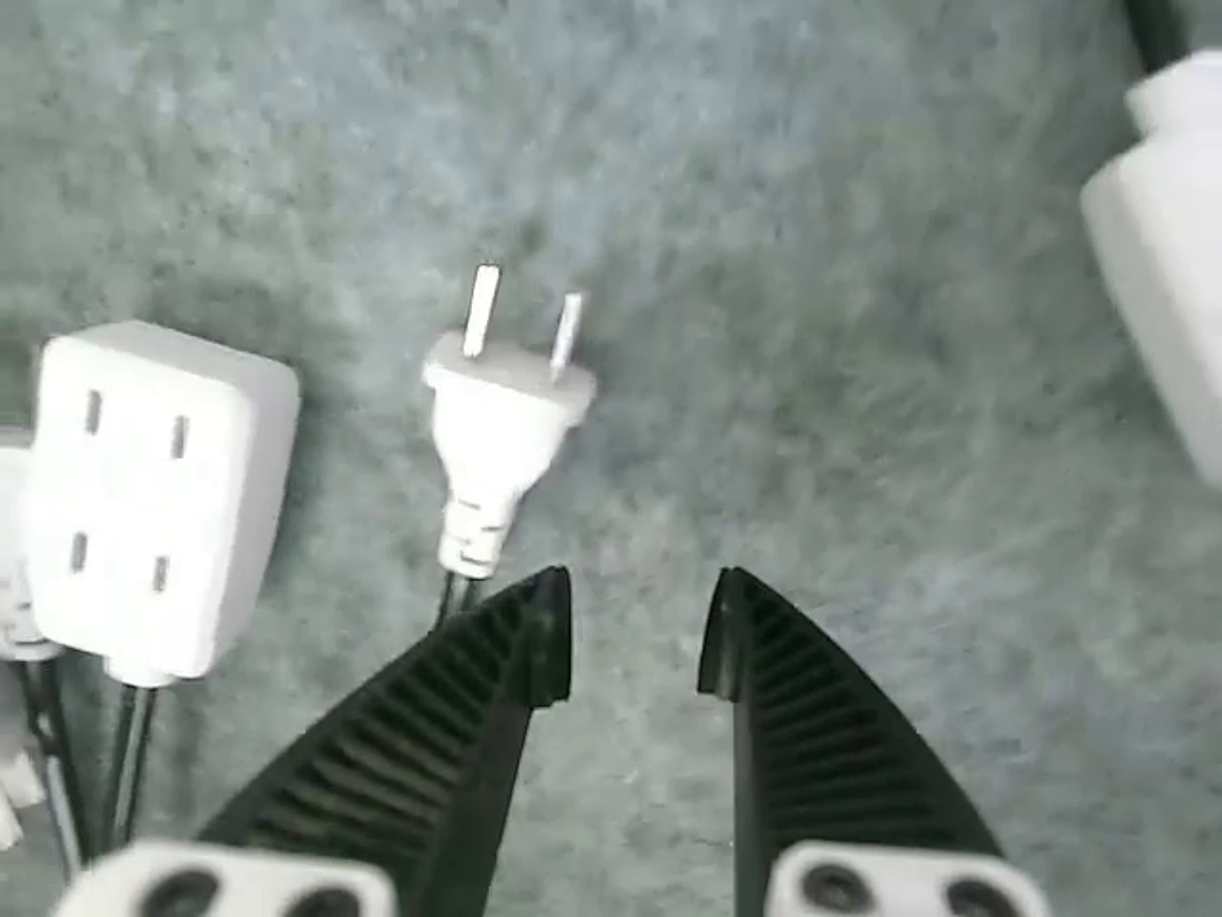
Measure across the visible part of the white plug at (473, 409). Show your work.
Physical span ≈ 2.4 cm
Opposite edges: (424, 381), (555, 456)
Span in the image = √((555 − 424)² + (456 − 381)²) = 151 px
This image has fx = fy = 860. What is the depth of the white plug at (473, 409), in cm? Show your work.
Distance = focal length × physical span / span in the image = 860 × 2.4 / 151 = 13.7 cm
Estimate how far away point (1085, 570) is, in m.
0.152
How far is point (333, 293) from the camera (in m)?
0.150
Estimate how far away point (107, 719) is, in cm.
17.2
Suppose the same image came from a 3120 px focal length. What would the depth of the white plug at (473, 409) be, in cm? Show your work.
Distance = focal length × physical span / span in the image = 3120 × 2.4 / 151 = 49.6 cm
